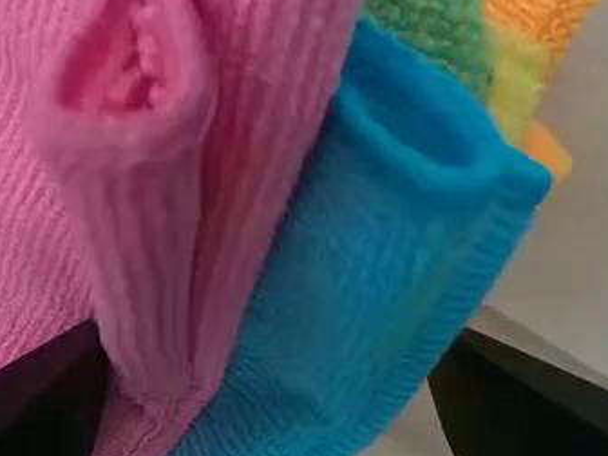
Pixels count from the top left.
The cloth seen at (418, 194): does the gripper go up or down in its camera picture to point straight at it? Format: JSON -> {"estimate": "up"}
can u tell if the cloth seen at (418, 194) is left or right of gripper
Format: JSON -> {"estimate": "right"}
